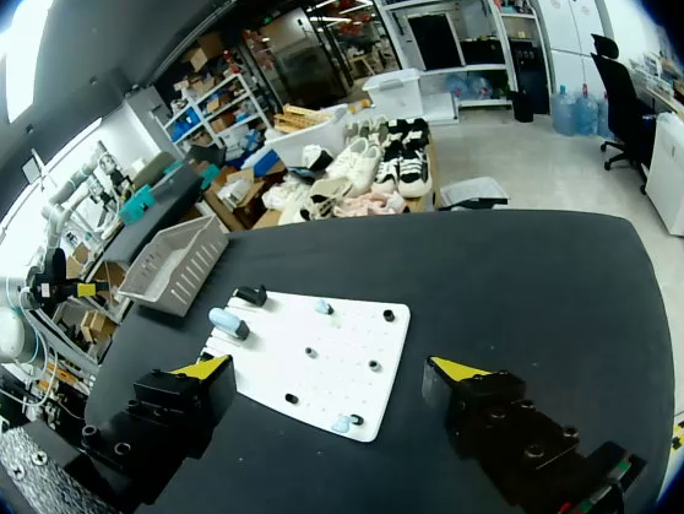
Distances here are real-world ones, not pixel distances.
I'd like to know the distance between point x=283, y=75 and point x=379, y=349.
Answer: ~389.9 centimeters
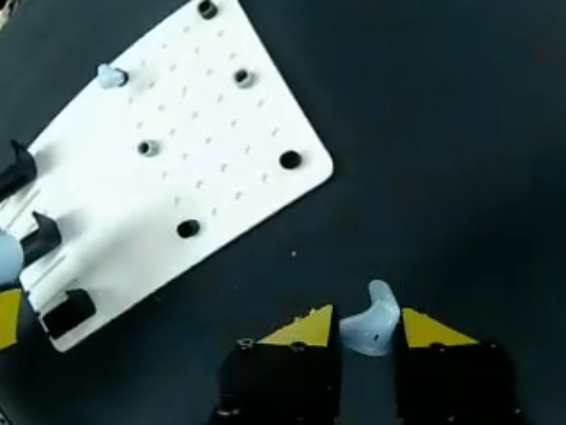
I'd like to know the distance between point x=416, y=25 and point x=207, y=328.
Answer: ~25.1 centimeters
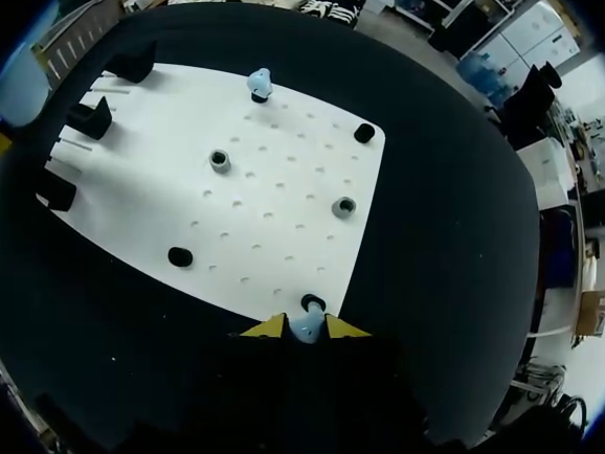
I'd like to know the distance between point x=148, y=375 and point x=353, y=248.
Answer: ~17.5 centimeters
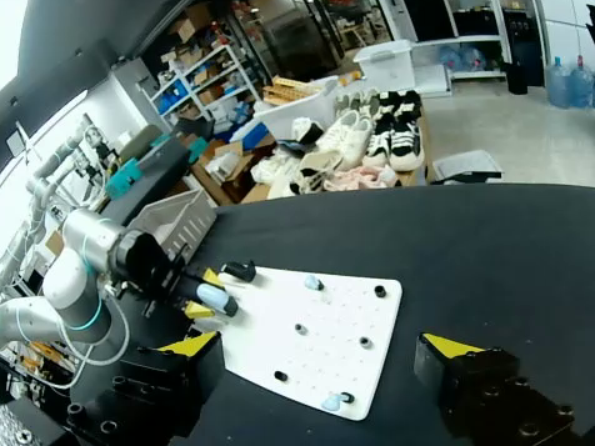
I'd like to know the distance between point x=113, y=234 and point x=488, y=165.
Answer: ~169.7 centimeters
